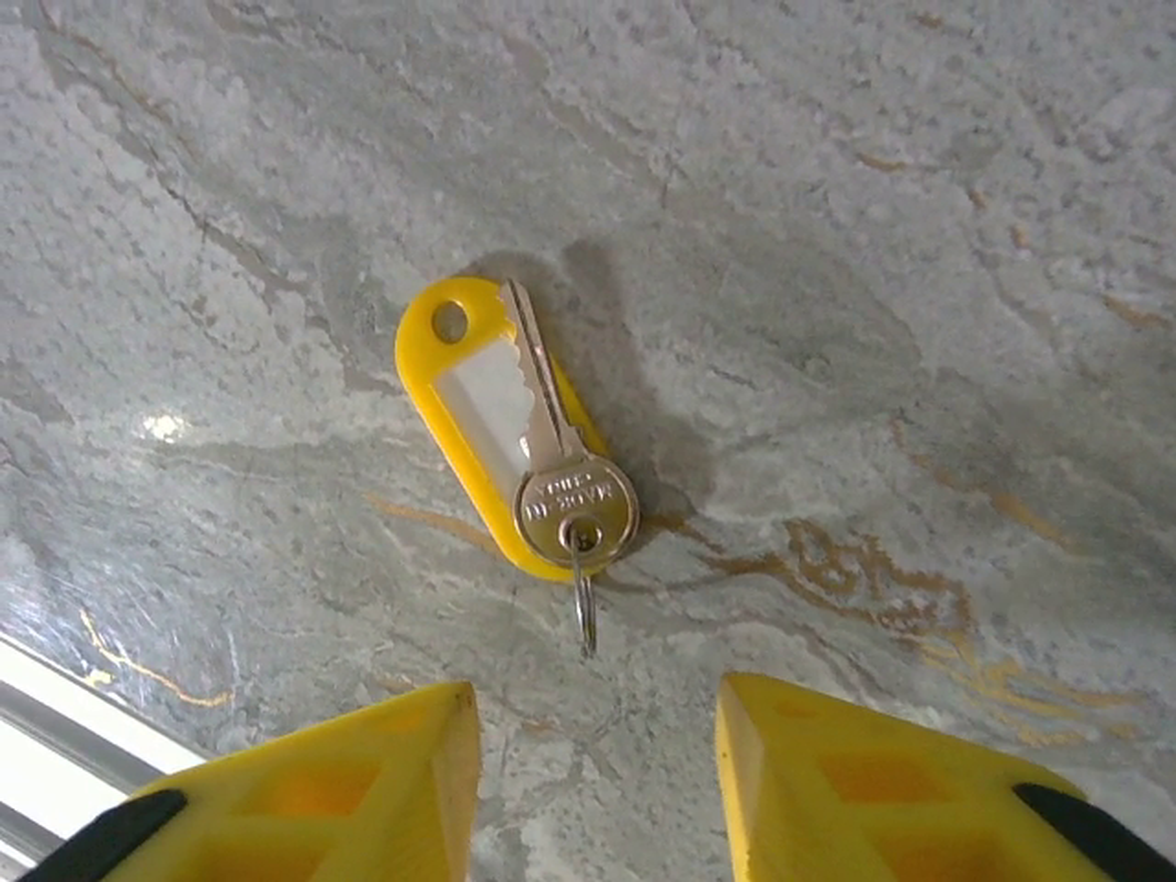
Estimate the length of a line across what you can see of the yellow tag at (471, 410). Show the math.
True span ≈ 4.3 cm
Edge pixels: (439, 281), (509, 559)
Span in the image = √((509 - 439)² + (559 - 281)²) = 287 px
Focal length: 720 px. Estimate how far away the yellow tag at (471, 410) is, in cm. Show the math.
Depth = focal length × true span / span in the image = 720 × 4.3 / 287 = 10.8 cm
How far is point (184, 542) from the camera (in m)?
0.128
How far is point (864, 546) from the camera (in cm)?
9.9
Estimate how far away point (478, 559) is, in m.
0.114
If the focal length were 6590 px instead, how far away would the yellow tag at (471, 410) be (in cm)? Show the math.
Depth = focal length × true span / span in the image = 6590 × 4.3 / 287 = 98.7 cm
